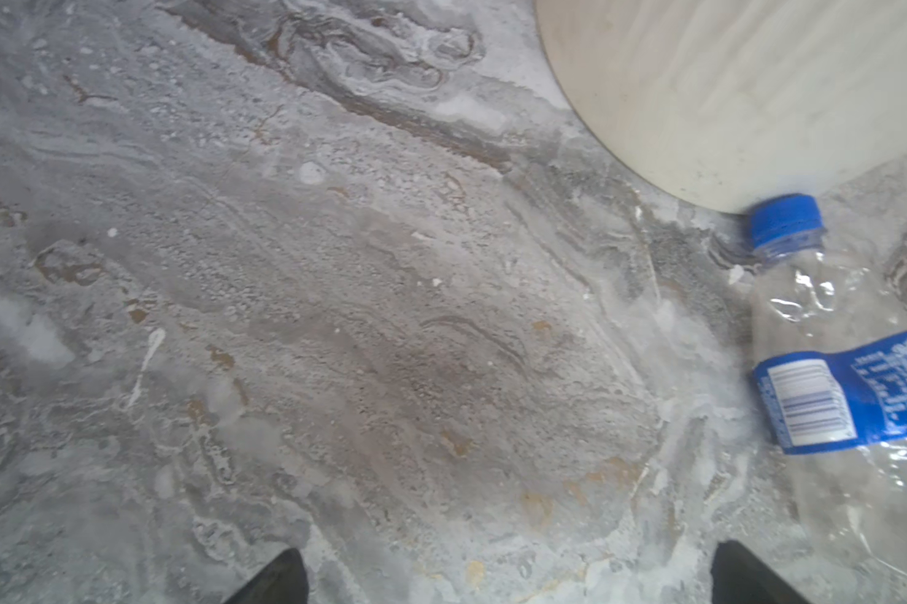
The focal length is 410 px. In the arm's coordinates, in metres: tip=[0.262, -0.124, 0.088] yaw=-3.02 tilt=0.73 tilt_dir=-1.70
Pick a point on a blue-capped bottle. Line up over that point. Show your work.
Blue-capped bottle: at (887, 492)
Spot straight below the gripper: (462, 514)
Error right in the picture ≈ 0.163 m
Error up in the picture ≈ 0.008 m
Picture right, in the arm's axes = (cos(yaw), sin(yaw)) = (cos(-3.02), sin(-3.02)) = (-0.993, -0.121)
Picture up, in the arm's axes = (-sin(yaw), cos(yaw)) = (0.121, -0.993)
Move = error right · picture right + error up · picture up = 0.163 · (-0.993, -0.121) + 0.008 · (0.121, -0.993) = (-0.161, -0.028) m
Target = tip + move = (0.262, -0.124) + (-0.161, -0.028) = (0.101, -0.152) m
Length of the move = √((-0.161)² + (-0.028)²) = 0.163 m
Lined up before moving (within 0.02 m)? 0.163 ≥ 0.02, so no
